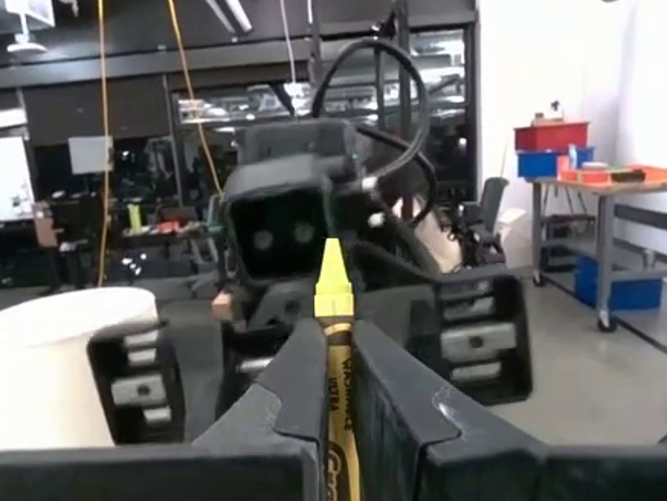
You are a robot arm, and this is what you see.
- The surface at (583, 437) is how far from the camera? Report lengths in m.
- 2.15 m.
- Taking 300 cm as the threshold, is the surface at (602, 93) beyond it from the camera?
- Yes.
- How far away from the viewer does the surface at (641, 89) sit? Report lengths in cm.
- 363 cm.
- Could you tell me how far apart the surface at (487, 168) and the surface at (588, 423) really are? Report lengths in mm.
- 2091 mm.
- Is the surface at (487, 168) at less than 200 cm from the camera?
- No.
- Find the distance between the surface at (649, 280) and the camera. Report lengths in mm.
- 3283 mm.
